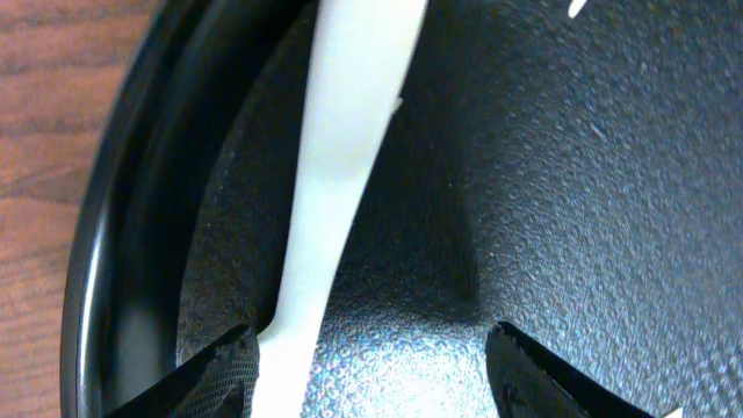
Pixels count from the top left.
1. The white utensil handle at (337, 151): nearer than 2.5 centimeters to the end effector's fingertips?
no
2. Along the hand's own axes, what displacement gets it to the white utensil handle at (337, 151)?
left 0.8 centimeters, up 4.5 centimeters and forward 1.8 centimeters
